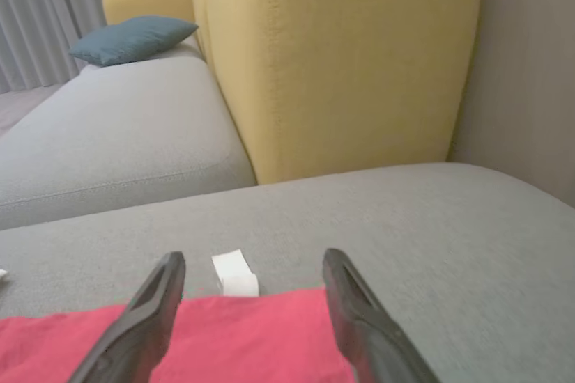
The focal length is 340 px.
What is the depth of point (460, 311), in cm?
22.5
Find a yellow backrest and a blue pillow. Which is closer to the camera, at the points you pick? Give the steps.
Yellow backrest: pixel (336, 34), depth ≈ 41.8 cm
Blue pillow: pixel (123, 43), depth ≈ 142.2 cm
Compare the depths: 41.8 < 142.2
Closer: yellow backrest
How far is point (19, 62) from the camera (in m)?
3.09
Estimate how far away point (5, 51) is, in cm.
304.5
